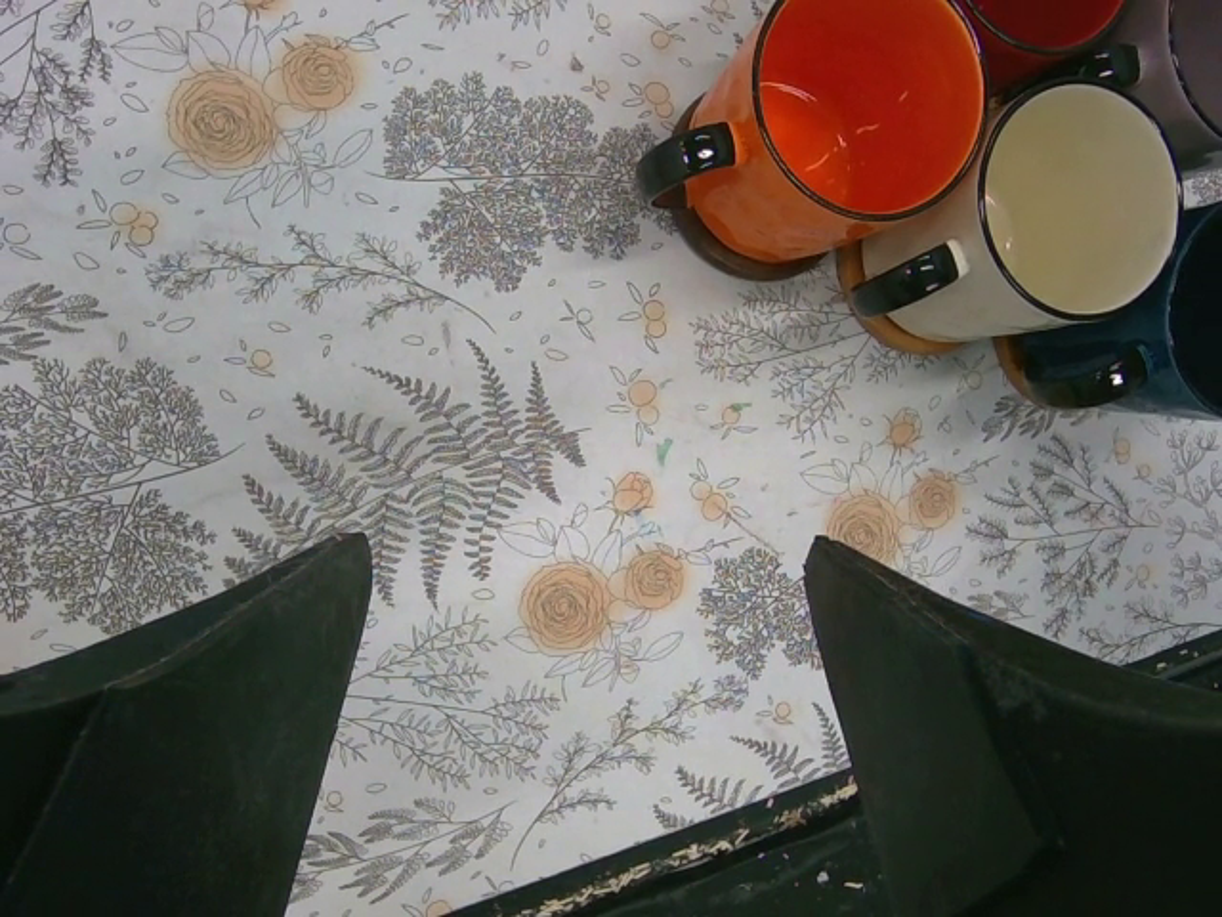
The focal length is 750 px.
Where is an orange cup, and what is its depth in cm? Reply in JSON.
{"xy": [842, 123], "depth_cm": 32.4}
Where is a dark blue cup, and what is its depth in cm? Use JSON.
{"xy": [1152, 358], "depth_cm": 29.4}
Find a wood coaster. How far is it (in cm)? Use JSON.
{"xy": [850, 268], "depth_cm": 34.7}
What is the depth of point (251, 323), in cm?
29.1
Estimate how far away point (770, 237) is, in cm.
29.4
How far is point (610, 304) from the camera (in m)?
0.326
